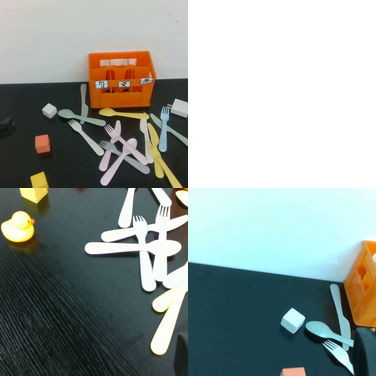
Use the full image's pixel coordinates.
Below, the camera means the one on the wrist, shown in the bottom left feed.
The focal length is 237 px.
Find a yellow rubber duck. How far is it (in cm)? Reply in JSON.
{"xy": [18, 226], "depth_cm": 37.9}
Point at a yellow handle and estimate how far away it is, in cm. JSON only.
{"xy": [168, 325], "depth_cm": 33.2}
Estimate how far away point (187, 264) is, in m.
0.383
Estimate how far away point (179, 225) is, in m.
0.434
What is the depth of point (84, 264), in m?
0.381
